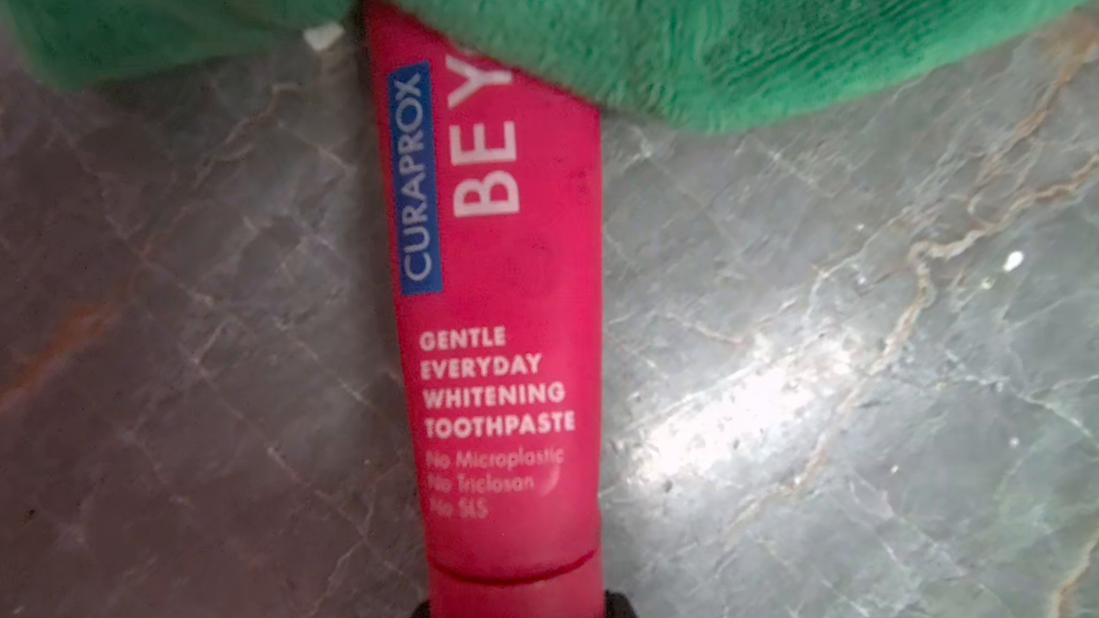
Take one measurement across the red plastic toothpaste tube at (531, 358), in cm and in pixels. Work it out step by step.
Actual size ~ 3.0 cm
Edges: (403, 372), (601, 351)
Size in the image = sqrt((601 - 403)**2 + (372 - 351)**2) = 199 px
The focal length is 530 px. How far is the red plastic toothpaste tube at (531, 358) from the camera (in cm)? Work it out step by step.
Depth = focal length * actual size / size in the image = 530 * 3.0 / 199 = 8.0 cm
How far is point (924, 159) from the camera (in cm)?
10.1
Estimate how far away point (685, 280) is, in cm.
10.1
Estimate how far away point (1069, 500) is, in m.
0.108
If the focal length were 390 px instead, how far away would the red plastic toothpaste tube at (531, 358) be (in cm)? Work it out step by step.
Depth = focal length * actual size / size in the image = 390 * 3.0 / 199 = 5.9 cm
